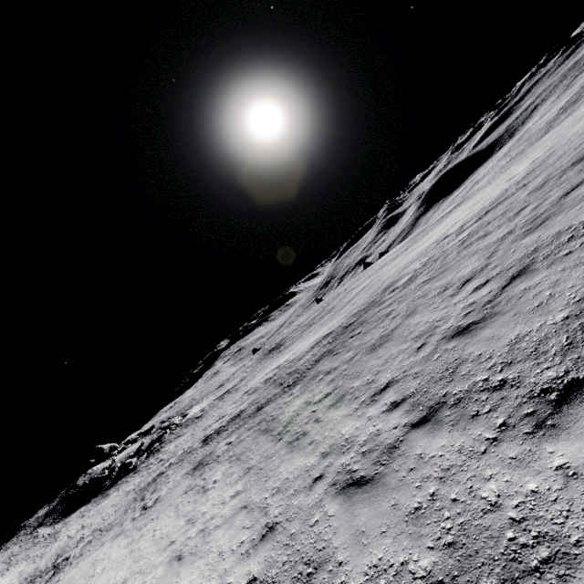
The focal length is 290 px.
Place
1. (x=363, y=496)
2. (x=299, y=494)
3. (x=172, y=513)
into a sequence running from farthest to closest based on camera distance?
(x=172, y=513) > (x=299, y=494) > (x=363, y=496)

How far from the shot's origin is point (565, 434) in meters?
3.22

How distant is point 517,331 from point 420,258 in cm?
1324

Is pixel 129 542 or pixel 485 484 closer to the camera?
pixel 485 484

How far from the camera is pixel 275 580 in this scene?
470 cm

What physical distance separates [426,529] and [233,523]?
18.8 ft

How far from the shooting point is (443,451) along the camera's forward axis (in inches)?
169

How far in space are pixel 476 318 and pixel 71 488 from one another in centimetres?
5173

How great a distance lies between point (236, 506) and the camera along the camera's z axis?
8016mm

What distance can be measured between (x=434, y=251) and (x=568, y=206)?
8551 mm

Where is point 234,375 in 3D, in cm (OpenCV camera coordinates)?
(-1062, 1530, 5350)

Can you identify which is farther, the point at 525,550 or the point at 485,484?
the point at 485,484

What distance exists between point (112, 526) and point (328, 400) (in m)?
18.3

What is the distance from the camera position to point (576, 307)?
455cm

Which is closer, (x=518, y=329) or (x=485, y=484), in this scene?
(x=485, y=484)

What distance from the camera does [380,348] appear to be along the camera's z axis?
397 inches

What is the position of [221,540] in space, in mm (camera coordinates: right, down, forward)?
(-1678, 5901, 6930)

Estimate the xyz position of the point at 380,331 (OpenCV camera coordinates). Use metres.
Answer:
(3.52, 1.57, 11.55)

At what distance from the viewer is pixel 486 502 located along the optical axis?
10.7 feet

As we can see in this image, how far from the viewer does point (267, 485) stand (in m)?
7.76

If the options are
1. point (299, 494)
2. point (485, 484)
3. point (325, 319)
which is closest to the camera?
point (485, 484)

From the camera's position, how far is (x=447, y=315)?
800 centimetres

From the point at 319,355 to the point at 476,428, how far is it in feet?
41.4
